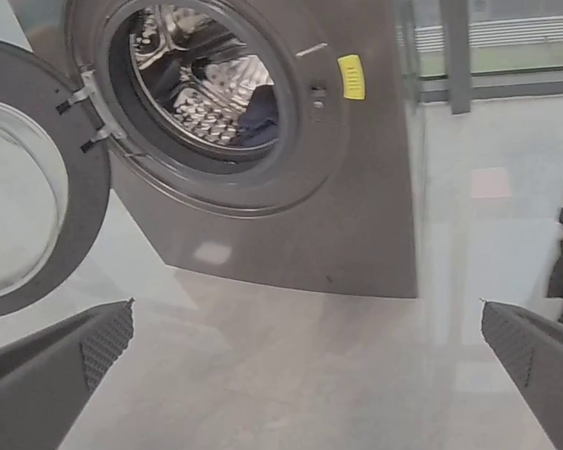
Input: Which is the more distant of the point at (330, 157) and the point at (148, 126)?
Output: point at (148, 126)
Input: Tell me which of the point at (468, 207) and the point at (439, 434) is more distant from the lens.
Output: point at (468, 207)
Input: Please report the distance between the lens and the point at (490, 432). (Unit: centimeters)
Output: 50.8
